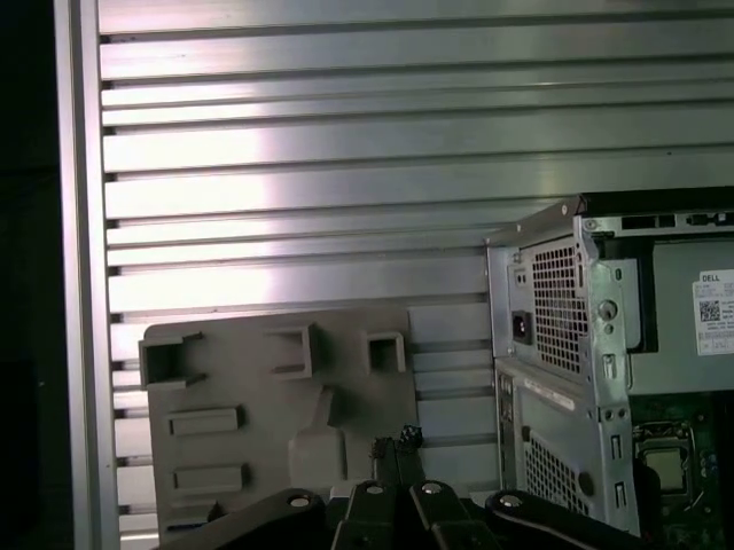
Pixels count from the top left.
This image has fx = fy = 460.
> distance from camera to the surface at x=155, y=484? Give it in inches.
14.4
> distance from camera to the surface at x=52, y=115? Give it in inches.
46.1
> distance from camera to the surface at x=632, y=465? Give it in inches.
8.4
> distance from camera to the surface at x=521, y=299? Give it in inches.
13.4
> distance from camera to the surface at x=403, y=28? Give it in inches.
15.2
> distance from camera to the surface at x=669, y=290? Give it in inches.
8.9
